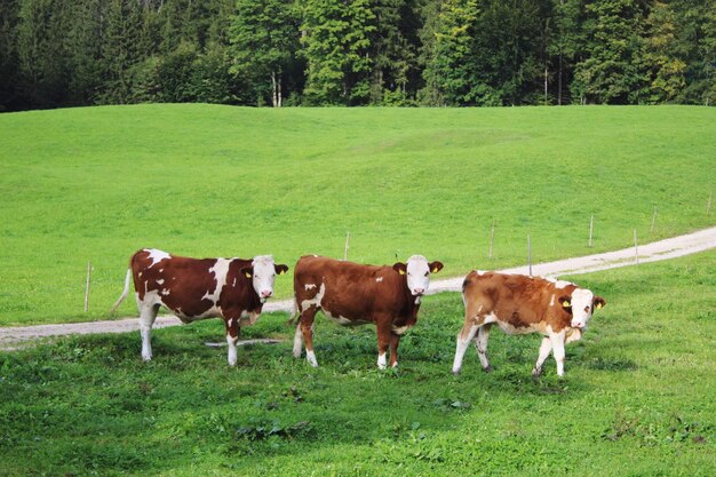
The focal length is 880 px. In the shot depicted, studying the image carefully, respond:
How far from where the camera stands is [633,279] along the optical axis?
1192 inches

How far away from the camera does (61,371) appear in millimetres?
15719

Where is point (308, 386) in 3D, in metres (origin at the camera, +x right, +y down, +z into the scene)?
(-0.85, 2.53, 15.09)

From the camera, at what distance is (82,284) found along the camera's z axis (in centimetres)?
3130

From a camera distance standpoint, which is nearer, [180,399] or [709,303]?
[180,399]

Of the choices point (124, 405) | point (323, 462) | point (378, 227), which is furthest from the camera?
point (378, 227)

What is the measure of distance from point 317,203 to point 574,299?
1389 inches

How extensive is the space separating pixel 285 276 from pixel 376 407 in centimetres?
2051

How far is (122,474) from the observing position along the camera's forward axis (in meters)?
11.0

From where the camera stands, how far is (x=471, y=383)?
1549cm

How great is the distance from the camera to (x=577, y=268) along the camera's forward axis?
3512 centimetres

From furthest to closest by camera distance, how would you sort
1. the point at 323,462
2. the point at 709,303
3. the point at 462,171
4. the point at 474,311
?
the point at 462,171
the point at 709,303
the point at 474,311
the point at 323,462

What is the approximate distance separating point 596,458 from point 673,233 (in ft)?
120

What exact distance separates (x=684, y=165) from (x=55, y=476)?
2274 inches

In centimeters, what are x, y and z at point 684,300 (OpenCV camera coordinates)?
(965, 183, 2603)

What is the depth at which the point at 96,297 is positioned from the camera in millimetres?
28375

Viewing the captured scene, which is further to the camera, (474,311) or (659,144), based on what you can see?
(659,144)

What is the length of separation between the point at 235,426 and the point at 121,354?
5932 millimetres

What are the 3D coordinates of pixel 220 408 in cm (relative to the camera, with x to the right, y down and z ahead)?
(-214, 264, 1365)

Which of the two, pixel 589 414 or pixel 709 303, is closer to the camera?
pixel 589 414

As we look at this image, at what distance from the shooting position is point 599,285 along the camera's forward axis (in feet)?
94.5

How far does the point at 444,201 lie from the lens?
51.1 metres

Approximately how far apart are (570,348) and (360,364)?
5.16m
